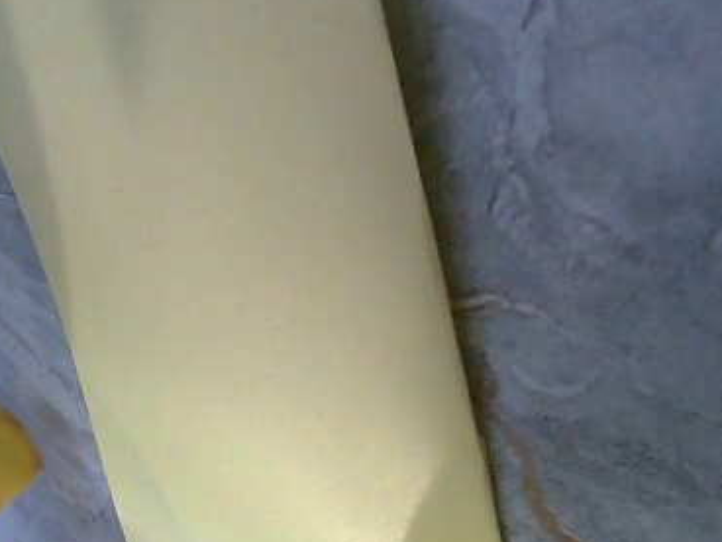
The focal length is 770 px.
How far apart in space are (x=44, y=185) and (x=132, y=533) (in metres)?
0.069

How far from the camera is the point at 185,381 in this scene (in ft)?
0.369

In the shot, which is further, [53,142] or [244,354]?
[53,142]

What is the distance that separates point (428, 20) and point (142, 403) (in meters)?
0.087

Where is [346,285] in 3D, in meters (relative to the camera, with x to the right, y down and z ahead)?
(-0.002, 0.002, 0.079)

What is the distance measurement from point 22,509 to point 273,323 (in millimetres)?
174

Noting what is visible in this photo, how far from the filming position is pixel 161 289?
11.1cm

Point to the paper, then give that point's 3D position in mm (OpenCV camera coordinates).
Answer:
(222, 271), at (-17, 0, 97)

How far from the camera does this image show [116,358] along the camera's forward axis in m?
0.131

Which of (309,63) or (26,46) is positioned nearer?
(309,63)

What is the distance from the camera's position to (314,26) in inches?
2.88

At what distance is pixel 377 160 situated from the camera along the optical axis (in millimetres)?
71

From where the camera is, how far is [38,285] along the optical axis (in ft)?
0.511

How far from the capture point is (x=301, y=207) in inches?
3.20

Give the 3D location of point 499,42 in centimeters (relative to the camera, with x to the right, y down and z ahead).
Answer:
(1.0, -1.7, 5.9)

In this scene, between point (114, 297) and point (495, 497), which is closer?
point (495, 497)

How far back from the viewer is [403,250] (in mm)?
71
